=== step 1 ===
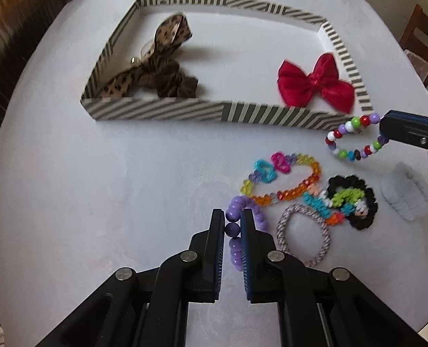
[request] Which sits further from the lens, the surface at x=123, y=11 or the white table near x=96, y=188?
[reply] The surface at x=123, y=11 lies farther out.
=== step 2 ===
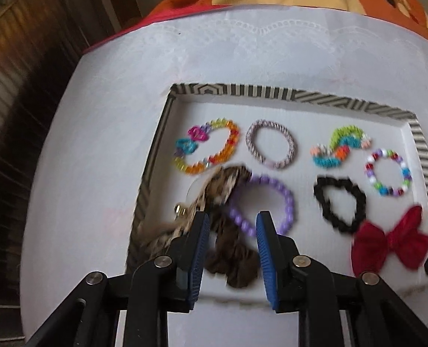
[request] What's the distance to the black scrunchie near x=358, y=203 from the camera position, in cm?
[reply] 20.6 cm.
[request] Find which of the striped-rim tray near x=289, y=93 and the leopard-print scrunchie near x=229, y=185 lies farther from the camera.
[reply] Farther: the striped-rim tray
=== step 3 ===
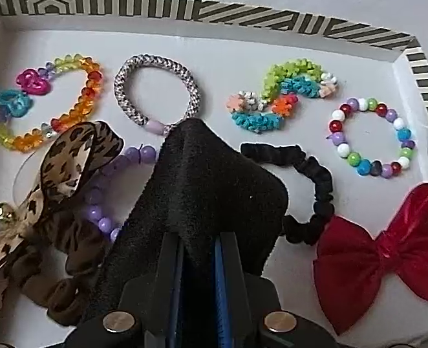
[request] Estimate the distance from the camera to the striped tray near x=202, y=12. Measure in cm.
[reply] The camera is 25.9 cm from the striped tray near x=202, y=12.
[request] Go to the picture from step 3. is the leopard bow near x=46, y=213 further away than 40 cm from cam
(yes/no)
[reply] no
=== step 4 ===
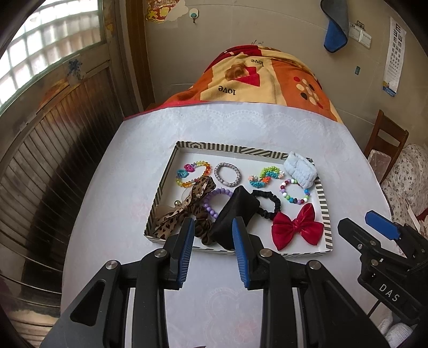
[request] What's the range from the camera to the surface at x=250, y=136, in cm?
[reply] The surface at x=250, y=136 sits about 39.5 cm away.
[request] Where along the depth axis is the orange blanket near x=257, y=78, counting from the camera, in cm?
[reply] Roughly 44.8 cm from the viewpoint.
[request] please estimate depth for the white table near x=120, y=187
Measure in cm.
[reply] Looks like 32.5 cm.
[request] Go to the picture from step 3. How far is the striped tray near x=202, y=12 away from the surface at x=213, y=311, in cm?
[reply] It comes to 20.8 cm.
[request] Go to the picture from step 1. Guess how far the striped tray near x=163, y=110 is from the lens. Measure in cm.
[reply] The striped tray near x=163, y=110 sits about 18.8 cm away.
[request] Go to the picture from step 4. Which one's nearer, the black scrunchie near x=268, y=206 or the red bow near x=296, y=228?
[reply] It looks like the red bow is nearer.
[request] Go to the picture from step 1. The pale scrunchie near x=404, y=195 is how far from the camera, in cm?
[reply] The pale scrunchie near x=404, y=195 sits about 16.9 cm away.
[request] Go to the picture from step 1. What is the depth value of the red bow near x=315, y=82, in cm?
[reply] About 21.5 cm.
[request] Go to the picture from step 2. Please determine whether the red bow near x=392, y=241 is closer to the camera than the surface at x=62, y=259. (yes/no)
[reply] yes
